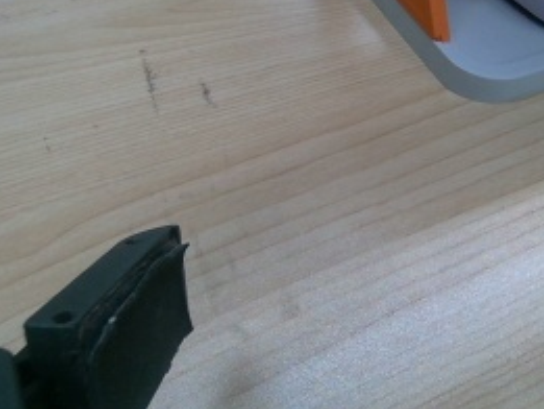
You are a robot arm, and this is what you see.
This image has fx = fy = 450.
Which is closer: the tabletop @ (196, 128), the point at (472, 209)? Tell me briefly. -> Looks like the point at (472, 209).
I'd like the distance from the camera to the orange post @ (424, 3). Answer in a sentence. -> I'd estimate 0.178 metres.
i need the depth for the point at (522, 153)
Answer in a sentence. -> I'd say 0.161 metres.
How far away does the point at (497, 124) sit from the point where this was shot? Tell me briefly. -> Approximately 0.170 metres.
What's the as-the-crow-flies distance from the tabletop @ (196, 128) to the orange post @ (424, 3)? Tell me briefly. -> Just about 0.104 metres.
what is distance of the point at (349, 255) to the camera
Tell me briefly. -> Looks like 0.145 metres.
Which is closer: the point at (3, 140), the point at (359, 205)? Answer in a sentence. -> The point at (359, 205) is nearer.
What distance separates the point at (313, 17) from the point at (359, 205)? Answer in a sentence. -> It's about 0.107 metres.
